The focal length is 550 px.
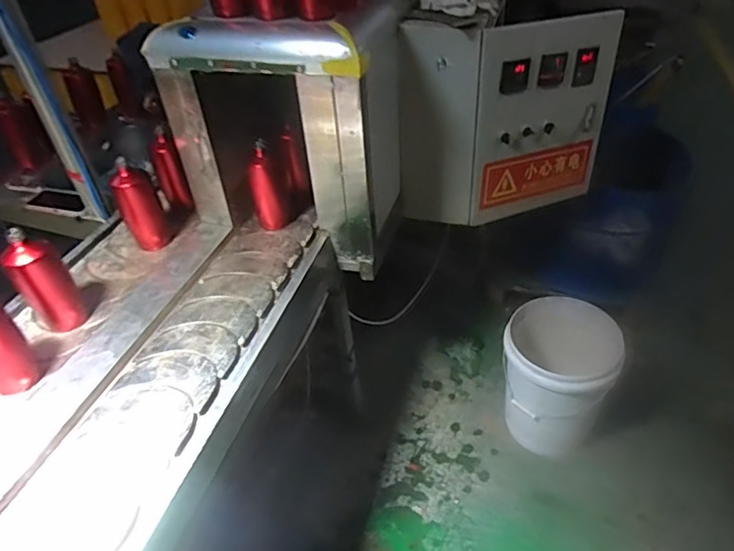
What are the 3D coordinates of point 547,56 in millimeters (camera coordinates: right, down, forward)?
(416, -502, 1210)

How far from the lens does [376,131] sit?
1160 millimetres

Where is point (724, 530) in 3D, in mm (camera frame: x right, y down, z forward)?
(863, 616, 1224)

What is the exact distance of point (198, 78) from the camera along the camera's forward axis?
107.7 cm

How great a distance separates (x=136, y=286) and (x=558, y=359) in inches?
39.93

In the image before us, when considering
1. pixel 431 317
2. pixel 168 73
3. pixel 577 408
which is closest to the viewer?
pixel 168 73

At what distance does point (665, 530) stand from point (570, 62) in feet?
3.743

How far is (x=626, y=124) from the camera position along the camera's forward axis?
6.930 feet

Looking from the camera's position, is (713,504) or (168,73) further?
(713,504)

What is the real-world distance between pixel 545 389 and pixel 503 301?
57.2cm

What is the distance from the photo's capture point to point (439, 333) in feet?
6.530

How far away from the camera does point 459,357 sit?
1811 millimetres

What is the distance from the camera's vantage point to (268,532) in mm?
1405

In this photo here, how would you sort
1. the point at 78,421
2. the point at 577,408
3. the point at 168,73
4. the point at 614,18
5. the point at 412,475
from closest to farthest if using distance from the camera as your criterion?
the point at 78,421, the point at 168,73, the point at 614,18, the point at 577,408, the point at 412,475

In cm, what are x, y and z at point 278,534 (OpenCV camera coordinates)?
(-21.6, 65.4, 141.4)

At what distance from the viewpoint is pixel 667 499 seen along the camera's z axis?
129.1 centimetres

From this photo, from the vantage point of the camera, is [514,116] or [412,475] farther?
[412,475]

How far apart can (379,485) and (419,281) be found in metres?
0.608

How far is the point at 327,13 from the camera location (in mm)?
1082

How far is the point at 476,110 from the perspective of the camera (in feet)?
4.071

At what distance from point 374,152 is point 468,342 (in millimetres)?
921

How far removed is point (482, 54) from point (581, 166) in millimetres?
463

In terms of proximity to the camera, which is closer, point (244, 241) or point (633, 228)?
point (244, 241)
